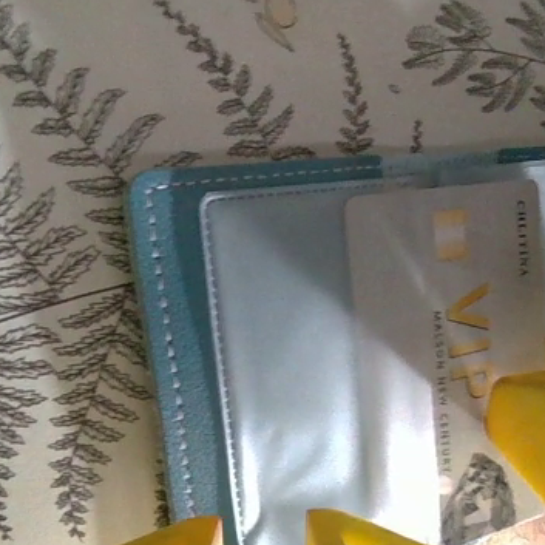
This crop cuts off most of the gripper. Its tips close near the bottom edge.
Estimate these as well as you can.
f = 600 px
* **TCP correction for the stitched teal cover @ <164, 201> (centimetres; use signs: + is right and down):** -1.8, -4.5
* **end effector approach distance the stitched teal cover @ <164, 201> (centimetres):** 3.4
